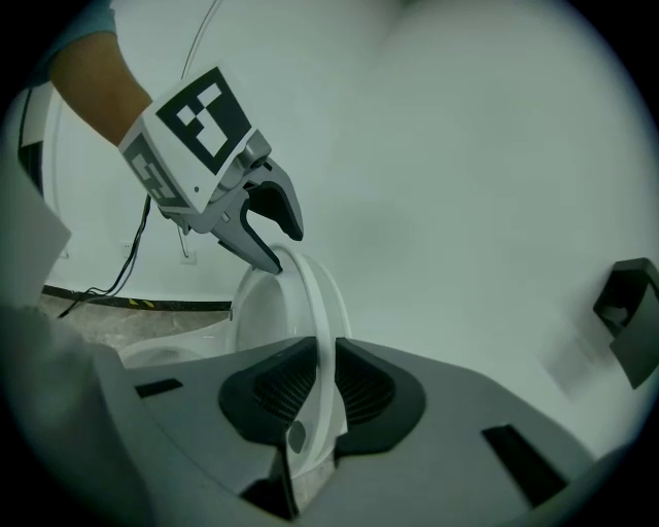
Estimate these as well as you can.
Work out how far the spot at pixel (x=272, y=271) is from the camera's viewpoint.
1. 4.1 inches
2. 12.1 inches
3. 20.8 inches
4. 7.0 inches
4.
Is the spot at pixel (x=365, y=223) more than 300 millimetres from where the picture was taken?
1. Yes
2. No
1.
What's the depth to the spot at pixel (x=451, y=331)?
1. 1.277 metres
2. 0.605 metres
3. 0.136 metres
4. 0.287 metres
4.
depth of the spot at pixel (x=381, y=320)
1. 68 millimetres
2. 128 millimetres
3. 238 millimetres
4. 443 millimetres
4.
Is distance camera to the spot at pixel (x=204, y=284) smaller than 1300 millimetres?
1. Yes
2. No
1.
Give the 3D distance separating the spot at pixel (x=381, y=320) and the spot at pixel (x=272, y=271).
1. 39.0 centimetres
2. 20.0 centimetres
1.
